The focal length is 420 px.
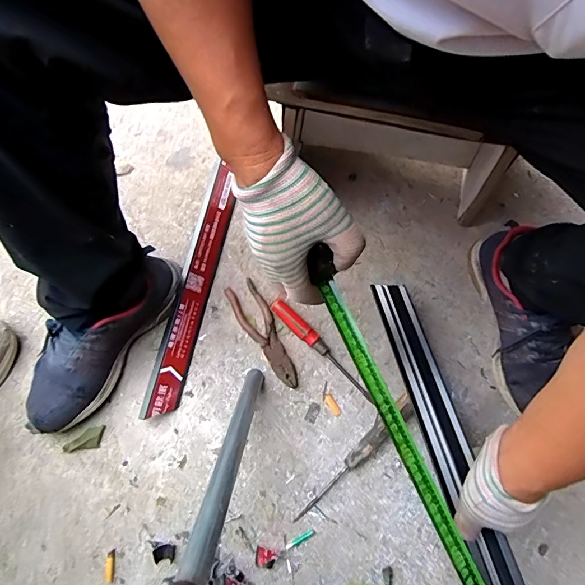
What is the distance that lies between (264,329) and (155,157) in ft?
1.20

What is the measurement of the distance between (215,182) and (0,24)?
408 millimetres

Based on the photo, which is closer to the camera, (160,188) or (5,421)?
(5,421)

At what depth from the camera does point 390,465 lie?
57.2 cm

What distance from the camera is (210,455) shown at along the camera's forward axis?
1.901ft

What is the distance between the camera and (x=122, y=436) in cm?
58.9

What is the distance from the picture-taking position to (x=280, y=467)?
57.3 cm

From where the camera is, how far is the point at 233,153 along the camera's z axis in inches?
13.08

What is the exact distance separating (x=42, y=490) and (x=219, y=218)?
18.12 inches

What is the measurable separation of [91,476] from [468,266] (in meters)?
0.63

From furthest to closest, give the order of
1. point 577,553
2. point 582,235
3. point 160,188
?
point 160,188
point 577,553
point 582,235

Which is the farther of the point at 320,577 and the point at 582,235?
the point at 320,577

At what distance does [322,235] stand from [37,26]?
24.6cm

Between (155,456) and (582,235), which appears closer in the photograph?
(582,235)

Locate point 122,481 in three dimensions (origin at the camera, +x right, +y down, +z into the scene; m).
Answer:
(-0.232, 0.258, 0.573)

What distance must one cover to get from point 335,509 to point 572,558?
0.995ft

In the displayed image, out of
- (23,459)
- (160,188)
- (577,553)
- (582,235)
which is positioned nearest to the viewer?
(582,235)

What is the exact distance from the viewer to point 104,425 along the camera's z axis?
0.59 m

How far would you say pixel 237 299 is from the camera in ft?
2.09

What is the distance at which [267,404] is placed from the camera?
59.6 centimetres

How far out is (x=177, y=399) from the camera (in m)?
0.60

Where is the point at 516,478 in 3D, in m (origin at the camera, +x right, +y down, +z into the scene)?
(0.191, 0.158, 0.356)

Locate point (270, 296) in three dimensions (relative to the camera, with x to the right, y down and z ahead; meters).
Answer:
(-0.033, 0.006, 0.642)
